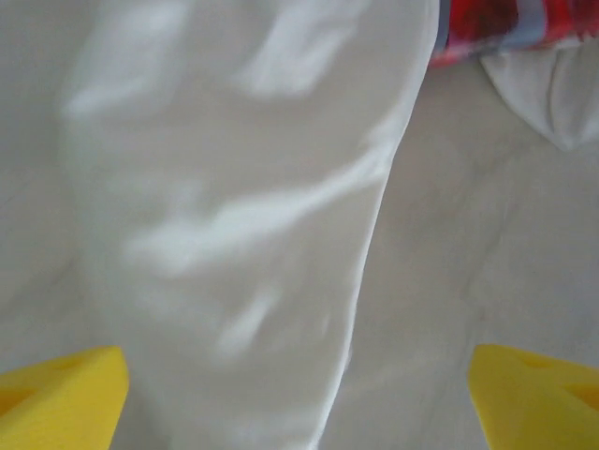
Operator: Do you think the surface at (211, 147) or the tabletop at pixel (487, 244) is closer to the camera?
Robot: The surface at (211, 147)
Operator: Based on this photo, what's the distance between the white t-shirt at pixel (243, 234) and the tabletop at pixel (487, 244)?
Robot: Around 13.8 centimetres
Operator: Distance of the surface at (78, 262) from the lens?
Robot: Around 16.9 centimetres
